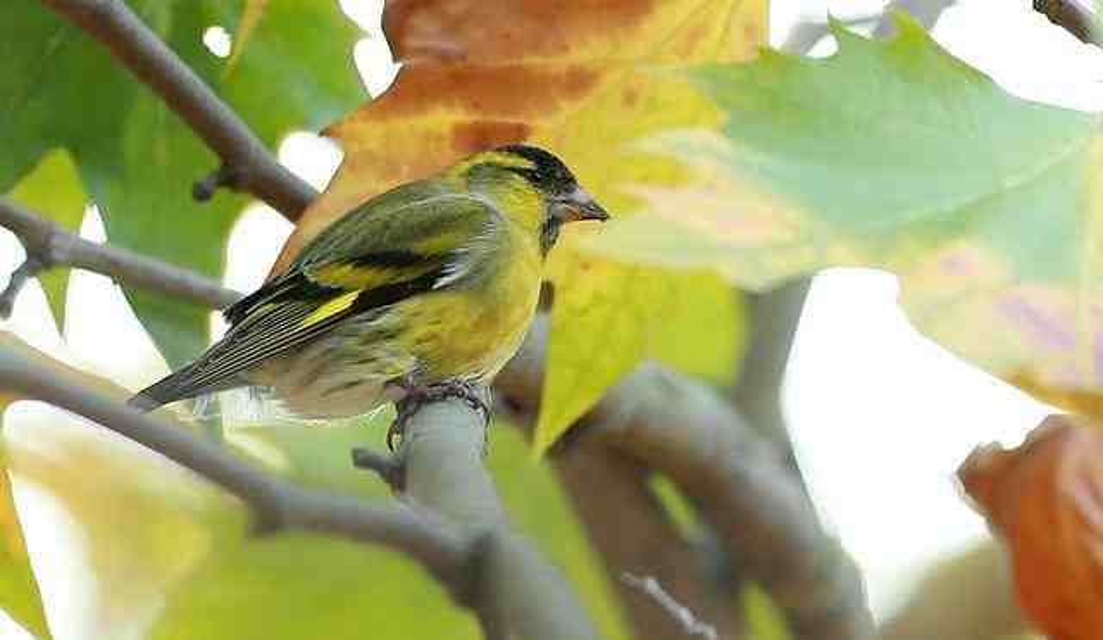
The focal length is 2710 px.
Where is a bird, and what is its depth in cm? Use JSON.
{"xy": [398, 294], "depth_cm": 63.1}
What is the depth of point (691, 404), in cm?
65.9
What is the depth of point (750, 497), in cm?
66.7
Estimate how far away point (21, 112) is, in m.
0.543
